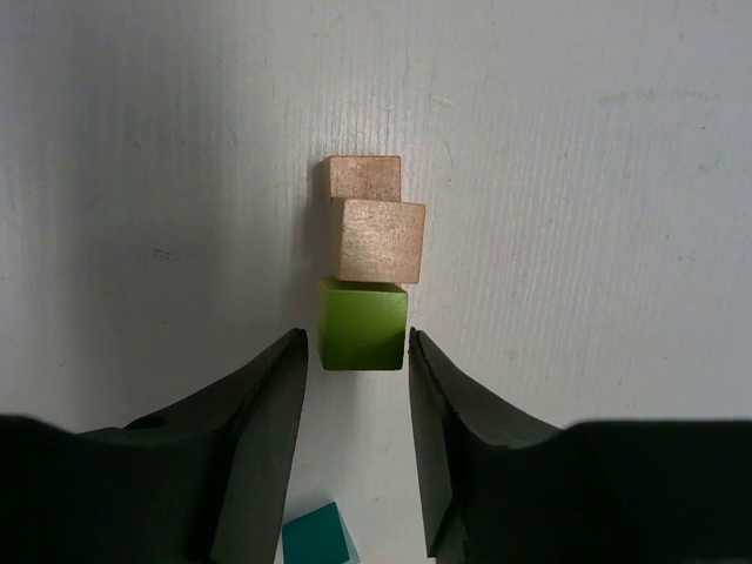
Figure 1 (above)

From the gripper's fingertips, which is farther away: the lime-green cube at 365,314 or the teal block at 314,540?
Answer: the teal block
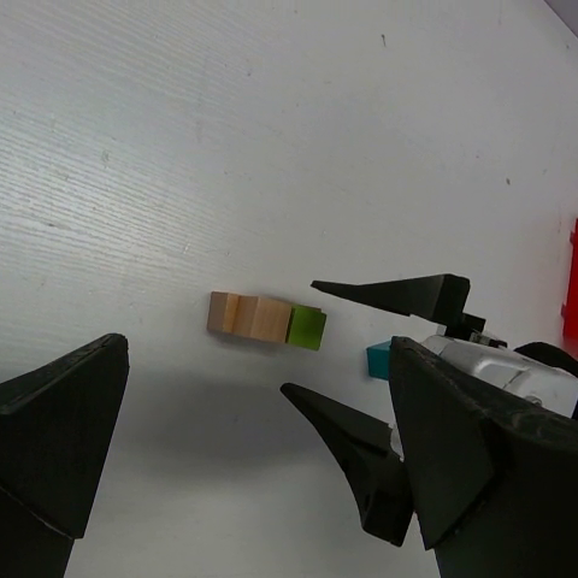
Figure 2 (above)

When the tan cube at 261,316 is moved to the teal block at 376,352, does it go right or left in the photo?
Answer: right
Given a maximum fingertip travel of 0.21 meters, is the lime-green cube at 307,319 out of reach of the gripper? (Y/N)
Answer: N
